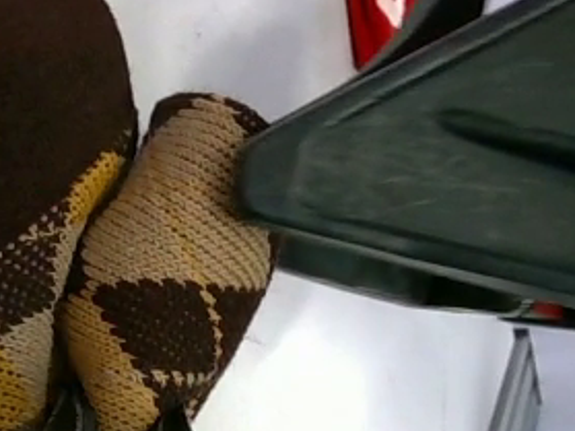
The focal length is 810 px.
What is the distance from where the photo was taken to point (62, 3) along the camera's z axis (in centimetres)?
14.2

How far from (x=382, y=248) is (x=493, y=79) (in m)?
0.033

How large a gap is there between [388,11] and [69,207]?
28.3 centimetres

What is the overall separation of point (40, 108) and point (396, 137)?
0.191ft

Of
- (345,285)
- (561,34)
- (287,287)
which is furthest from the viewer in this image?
(287,287)

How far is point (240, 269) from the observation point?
0.136m

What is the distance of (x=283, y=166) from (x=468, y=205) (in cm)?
3.1

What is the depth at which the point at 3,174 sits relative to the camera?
127 millimetres

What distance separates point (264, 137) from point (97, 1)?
4.6 centimetres

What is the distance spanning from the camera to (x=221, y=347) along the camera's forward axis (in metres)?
0.133

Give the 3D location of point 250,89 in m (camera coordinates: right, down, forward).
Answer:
(-0.013, -0.040, 0.270)

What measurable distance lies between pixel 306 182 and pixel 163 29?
0.111m

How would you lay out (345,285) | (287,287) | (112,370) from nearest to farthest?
1. (112,370)
2. (345,285)
3. (287,287)

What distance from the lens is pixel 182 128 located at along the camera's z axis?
14.2 centimetres

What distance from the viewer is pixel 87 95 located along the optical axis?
0.457 feet

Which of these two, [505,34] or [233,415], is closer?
[505,34]

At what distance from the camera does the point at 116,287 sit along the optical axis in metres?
0.128

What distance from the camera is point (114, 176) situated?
0.461 feet

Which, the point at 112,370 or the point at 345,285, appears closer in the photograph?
the point at 112,370

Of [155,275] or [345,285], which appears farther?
[345,285]

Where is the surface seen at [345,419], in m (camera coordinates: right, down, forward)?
(0.022, 0.078, 0.309)

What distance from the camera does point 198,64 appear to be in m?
0.239

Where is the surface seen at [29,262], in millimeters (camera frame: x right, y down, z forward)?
(-41, 7, 126)
